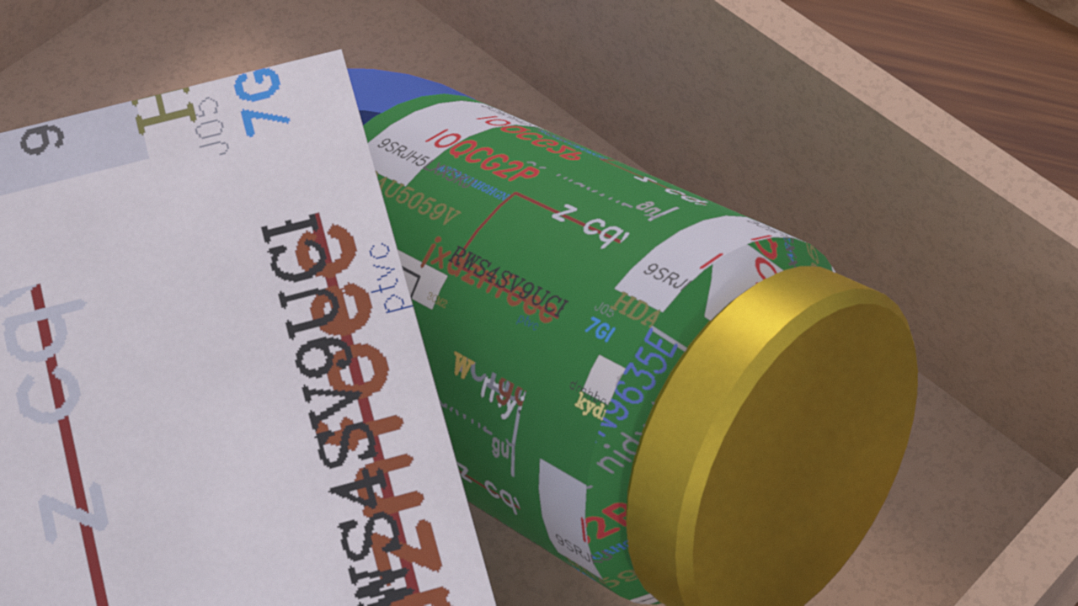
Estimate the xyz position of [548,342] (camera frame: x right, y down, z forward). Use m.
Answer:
(0.002, 0.007, 0.327)

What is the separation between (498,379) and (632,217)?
0.037 meters

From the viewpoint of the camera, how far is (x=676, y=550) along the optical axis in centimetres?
31.5

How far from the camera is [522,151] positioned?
14.20 inches

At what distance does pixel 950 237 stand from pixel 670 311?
0.119 metres

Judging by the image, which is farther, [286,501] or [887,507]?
[887,507]

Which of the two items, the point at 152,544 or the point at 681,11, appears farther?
the point at 681,11

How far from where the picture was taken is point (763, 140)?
1.454 ft

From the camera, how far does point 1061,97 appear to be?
511 millimetres

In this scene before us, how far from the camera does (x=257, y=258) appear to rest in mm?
332

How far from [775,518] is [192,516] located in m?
0.099

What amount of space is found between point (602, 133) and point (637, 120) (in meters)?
0.018

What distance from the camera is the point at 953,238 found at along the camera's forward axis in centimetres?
41.5

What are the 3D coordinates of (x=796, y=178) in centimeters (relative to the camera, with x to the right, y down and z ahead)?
(6.0, -2.9, 44.3)

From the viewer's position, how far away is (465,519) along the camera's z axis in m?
0.318

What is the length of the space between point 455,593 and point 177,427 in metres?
0.055

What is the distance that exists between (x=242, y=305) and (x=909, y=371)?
0.120 m

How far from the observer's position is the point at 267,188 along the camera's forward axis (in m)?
0.337

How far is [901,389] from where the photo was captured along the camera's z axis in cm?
34.6

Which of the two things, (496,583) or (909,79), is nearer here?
(496,583)

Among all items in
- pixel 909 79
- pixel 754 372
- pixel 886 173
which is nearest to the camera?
pixel 754 372

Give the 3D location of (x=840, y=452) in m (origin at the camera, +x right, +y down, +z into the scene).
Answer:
(0.053, 0.026, 0.338)

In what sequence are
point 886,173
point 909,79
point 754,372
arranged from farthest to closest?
point 909,79 > point 886,173 > point 754,372
